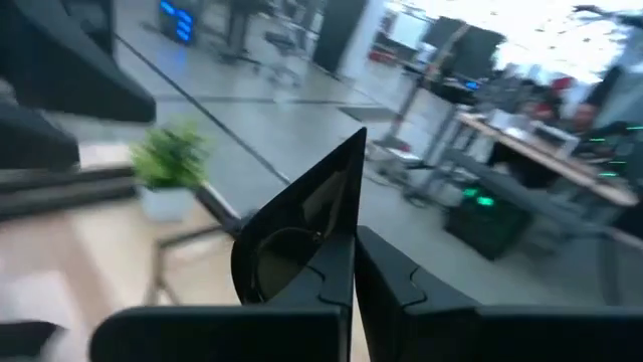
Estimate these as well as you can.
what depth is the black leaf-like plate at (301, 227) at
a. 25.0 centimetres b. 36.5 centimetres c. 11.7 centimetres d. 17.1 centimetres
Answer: c
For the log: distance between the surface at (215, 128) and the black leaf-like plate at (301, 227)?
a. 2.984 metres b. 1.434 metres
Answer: a
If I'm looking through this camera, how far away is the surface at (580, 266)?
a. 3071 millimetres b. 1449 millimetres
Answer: a
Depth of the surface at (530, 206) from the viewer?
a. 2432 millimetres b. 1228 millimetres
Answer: a
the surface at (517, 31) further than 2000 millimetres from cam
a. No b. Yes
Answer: b
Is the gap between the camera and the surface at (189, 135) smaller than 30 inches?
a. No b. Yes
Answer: b
